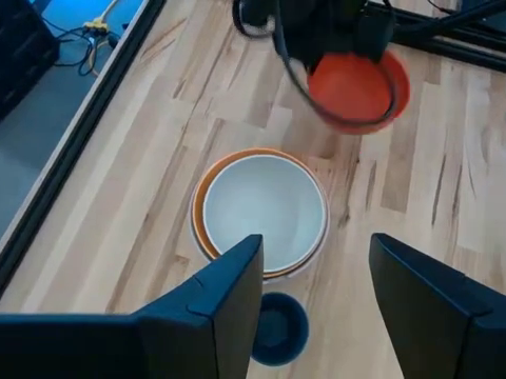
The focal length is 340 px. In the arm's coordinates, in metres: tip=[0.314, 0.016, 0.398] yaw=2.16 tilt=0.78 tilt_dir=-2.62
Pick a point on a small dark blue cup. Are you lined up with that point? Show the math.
Small dark blue cup: at (280, 338)
Where the gripper would land if lowered straight down: (269, 321)
Error right in the picture ≈ 0.014 m
Error up in the picture ≈ -0.019 m
Picture right, in the arm's axes = (cos(yaw), sin(yaw)) = (cos(2.16), sin(2.16)) = (-0.556, 0.831)
Picture up, in the arm's axes = (-sin(yaw), cos(yaw)) = (-0.831, -0.556)
Move = error right * picture right + error up * picture up = 0.014 * (-0.556, 0.831) + (-0.019) * (-0.831, -0.556) = (0.008, 0.022) m
Target = tip + move = (0.314, 0.016) + (0.008, 0.022) = (0.322, 0.038) m
Distance to move = sqrt(0.008^2 + 0.022^2) = 0.023 m
Lined up (within 0.02 m)? 0.023 >= 0.02, so no
